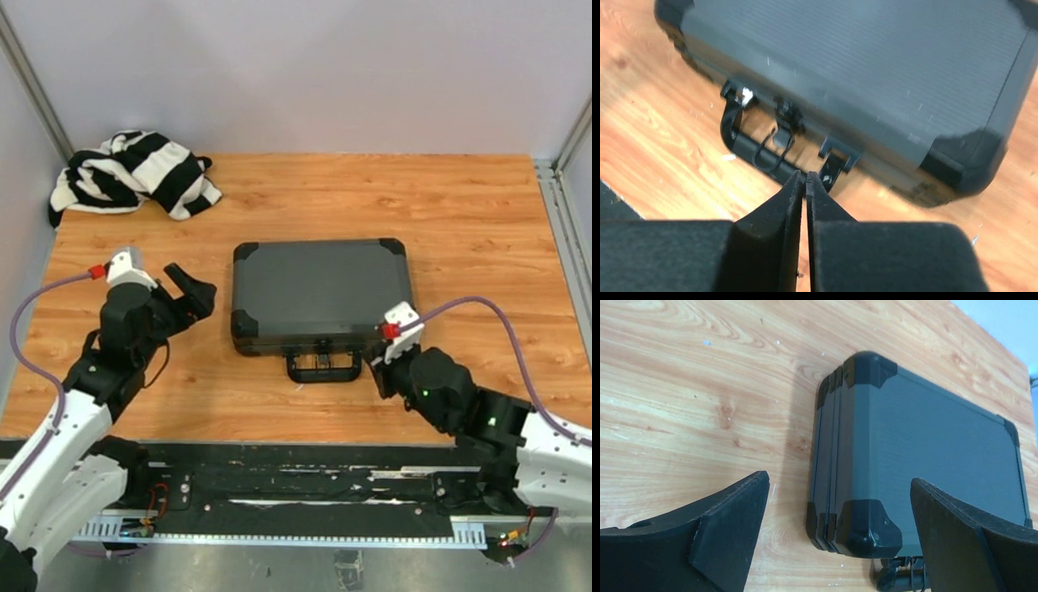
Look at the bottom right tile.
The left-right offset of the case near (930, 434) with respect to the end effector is ten centimetres right.
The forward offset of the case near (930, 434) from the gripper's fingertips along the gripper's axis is thirteen centimetres.
